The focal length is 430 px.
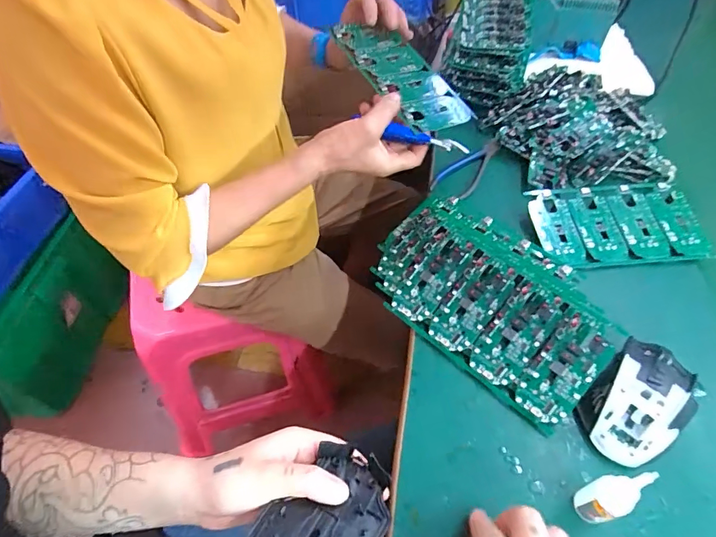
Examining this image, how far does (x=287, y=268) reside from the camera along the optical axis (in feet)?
2.288

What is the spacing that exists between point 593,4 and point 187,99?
687 mm

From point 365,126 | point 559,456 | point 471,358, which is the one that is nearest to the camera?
point 559,456

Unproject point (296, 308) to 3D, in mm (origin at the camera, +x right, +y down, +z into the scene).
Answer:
(-101, 66, 702)

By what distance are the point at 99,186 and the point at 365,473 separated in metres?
0.348

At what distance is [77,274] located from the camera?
110.8 centimetres

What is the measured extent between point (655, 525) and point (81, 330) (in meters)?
1.276

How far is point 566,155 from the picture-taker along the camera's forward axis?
549mm

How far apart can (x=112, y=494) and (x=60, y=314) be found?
38.53 inches

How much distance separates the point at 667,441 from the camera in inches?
13.11

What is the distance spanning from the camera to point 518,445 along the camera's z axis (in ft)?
1.168

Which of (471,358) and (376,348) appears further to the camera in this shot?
(376,348)

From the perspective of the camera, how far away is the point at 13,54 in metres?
0.329

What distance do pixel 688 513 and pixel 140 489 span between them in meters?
0.422

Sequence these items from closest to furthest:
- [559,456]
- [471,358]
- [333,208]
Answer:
1. [559,456]
2. [471,358]
3. [333,208]

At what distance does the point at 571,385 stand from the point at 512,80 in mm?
458

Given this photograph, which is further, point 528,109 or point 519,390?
point 528,109

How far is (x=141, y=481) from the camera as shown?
308 mm

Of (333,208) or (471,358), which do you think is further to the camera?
(333,208)

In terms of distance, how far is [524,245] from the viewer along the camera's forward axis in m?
0.452

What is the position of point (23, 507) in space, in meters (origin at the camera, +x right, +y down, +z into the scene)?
(-0.248, 0.178, 0.316)

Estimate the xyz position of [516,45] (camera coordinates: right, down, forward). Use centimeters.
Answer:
(21.9, -30.9, 59.1)

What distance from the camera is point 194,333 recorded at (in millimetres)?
726
